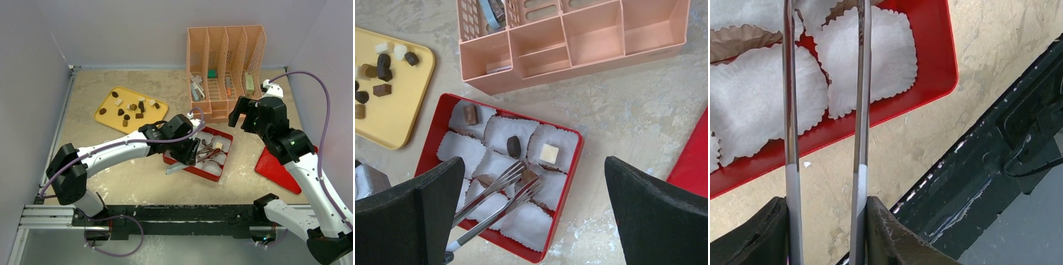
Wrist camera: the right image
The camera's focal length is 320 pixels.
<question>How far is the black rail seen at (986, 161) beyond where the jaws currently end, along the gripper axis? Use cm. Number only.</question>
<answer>13.5</answer>
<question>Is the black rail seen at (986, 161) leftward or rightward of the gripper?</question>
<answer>right</answer>
